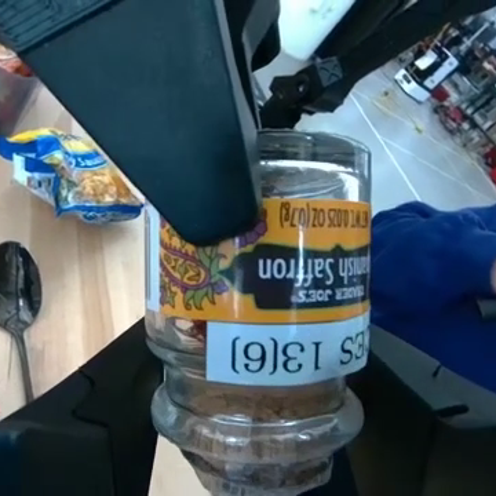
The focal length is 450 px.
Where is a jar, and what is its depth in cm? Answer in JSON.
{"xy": [256, 303], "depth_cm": 7.2}
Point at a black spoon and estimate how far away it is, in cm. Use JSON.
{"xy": [11, 277], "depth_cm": 33.1}
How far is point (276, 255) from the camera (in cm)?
7.1
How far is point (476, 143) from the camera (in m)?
4.47
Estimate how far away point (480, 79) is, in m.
4.46
